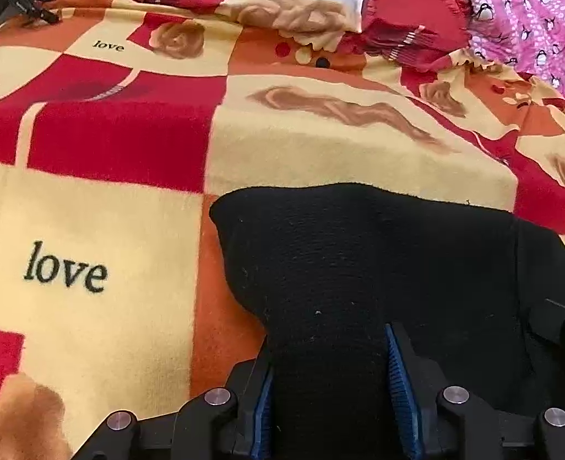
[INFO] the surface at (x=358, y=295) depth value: 11cm
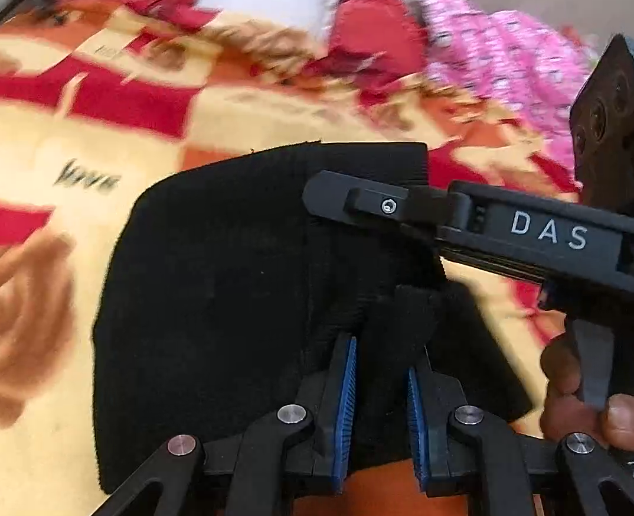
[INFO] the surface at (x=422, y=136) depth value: 74cm
